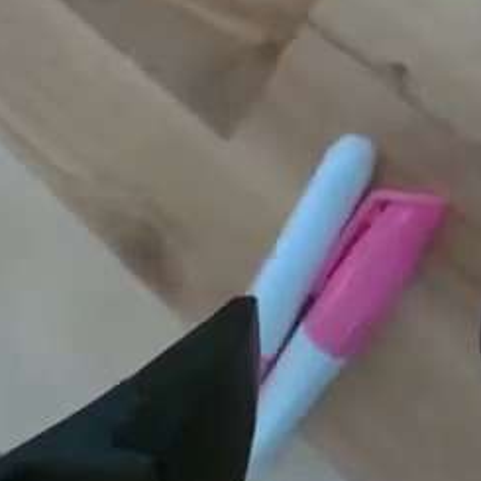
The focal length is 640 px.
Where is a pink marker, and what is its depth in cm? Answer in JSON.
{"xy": [372, 262], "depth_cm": 12.5}
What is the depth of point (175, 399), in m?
0.07
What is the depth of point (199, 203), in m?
0.15
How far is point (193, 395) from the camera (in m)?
0.07
